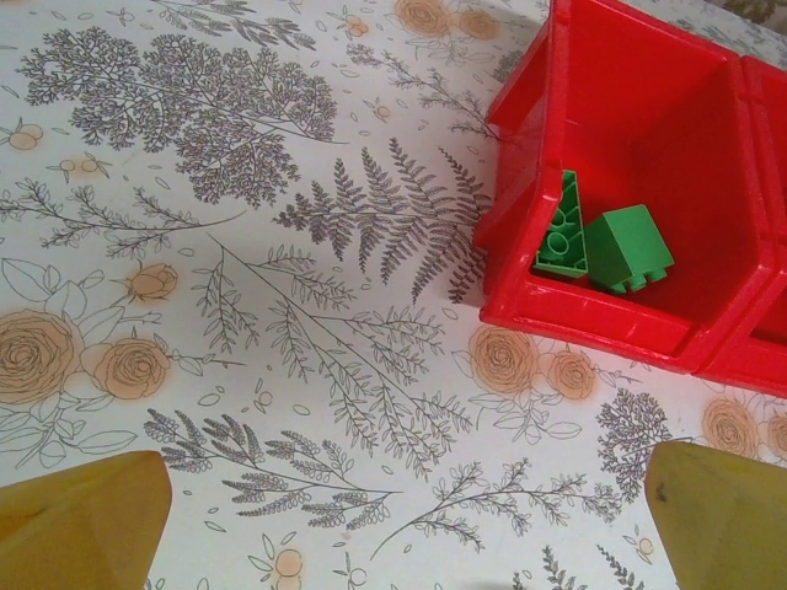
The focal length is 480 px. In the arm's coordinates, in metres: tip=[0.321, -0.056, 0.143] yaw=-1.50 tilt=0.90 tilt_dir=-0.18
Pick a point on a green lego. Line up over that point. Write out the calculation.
Green lego: at (630, 255)
Spot straight below the gripper: (318, 488)
Offset right in the image: about 0.155 m
Offset up in the image: about 0.115 m
Image right, in the arm's axes = (cos(yaw), sin(yaw)) = (cos(-1.50), sin(-1.50)) = (0.071, -0.997)
Image up, in the arm's axes = (-sin(yaw), cos(yaw)) = (0.997, 0.071)
Move = offset right * image right + offset up * image up = 0.155 * (0.071, -0.997) + 0.115 * (0.997, 0.071) = (0.126, -0.146) m
Goal = tip + move = (0.321, -0.056) + (0.126, -0.146) = (0.447, -0.202) m
Distance to move = sqrt(0.126^2 + (-0.146)^2) = 0.193 m
Lined up to begin with (within 0.02 m)? 0.193 >= 0.02, so no
